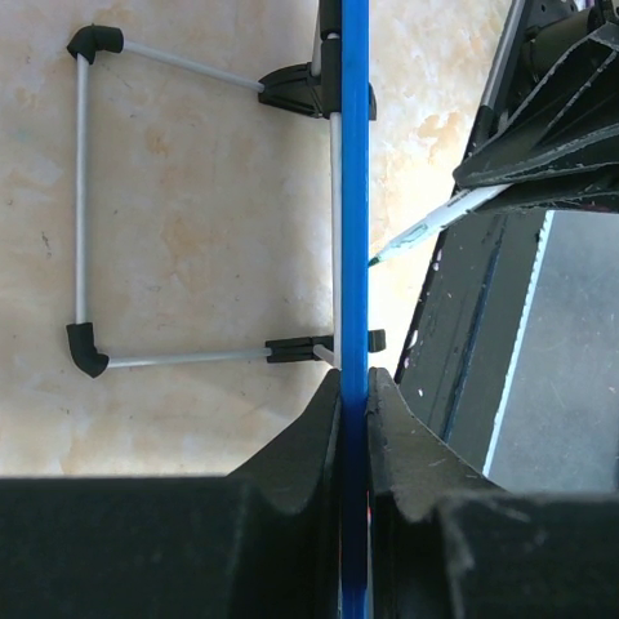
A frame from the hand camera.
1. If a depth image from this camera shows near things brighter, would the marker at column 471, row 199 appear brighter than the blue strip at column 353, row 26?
no
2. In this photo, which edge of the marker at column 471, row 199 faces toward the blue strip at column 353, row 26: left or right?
left
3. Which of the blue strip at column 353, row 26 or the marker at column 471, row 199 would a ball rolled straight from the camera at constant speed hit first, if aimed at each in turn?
the blue strip
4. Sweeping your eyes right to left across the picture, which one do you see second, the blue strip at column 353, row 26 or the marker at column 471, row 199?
the blue strip
